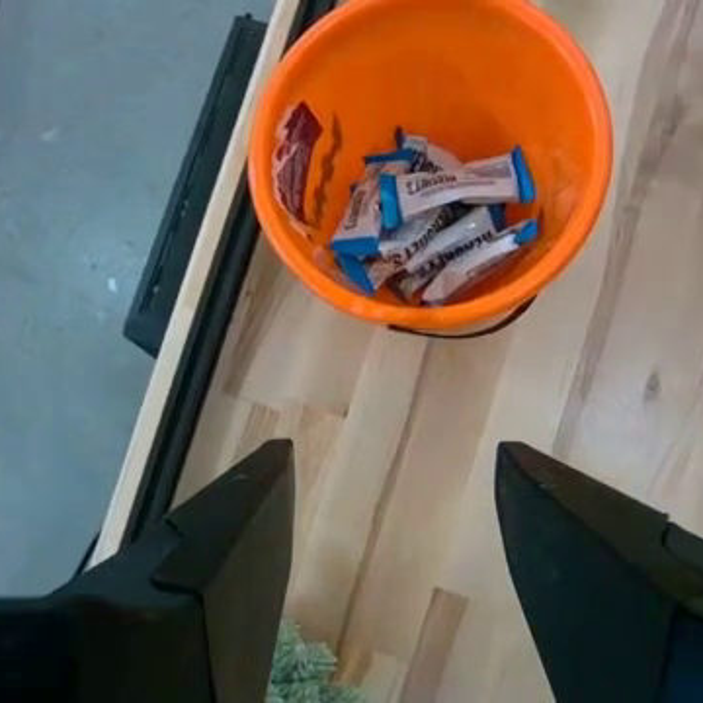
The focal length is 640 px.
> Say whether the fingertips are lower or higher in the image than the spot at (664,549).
higher
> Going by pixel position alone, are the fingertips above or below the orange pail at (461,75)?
below
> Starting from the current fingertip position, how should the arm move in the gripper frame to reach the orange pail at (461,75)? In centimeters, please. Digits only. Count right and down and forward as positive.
(5.7, -8.3, 28.7)
